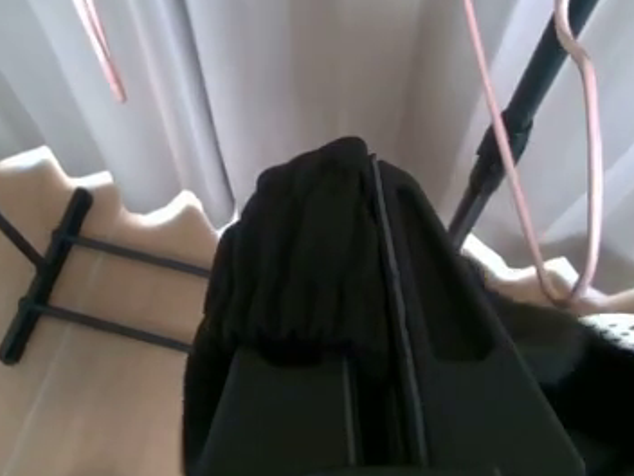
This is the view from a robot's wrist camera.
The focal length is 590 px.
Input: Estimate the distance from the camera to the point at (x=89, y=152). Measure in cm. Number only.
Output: 125.8
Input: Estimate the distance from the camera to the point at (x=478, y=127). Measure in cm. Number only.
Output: 83.4
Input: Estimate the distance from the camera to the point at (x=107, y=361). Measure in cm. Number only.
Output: 121.1
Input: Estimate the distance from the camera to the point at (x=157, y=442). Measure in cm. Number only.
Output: 115.2
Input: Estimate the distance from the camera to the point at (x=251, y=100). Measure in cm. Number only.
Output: 93.9
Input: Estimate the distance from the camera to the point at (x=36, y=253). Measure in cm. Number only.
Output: 121.0
